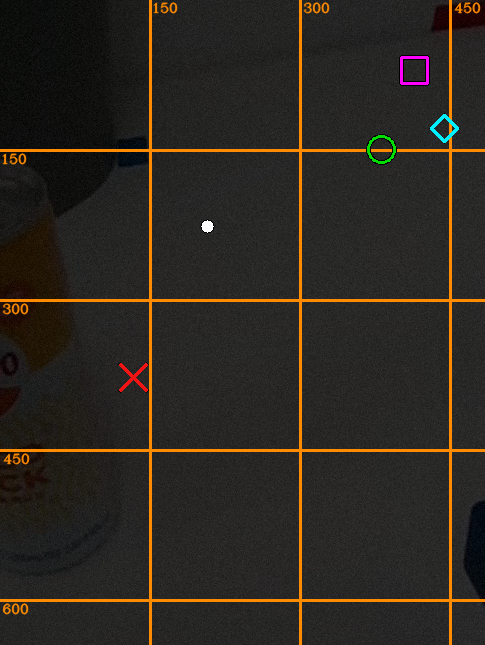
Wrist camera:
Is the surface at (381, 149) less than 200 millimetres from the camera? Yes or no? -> no
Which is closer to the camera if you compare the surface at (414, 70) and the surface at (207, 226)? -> the surface at (207, 226)
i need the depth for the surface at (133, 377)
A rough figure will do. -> about 387 millimetres
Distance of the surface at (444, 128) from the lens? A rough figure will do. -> about 543 millimetres
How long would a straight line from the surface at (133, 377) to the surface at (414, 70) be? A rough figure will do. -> about 336 millimetres
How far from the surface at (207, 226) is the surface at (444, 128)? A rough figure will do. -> about 162 millimetres
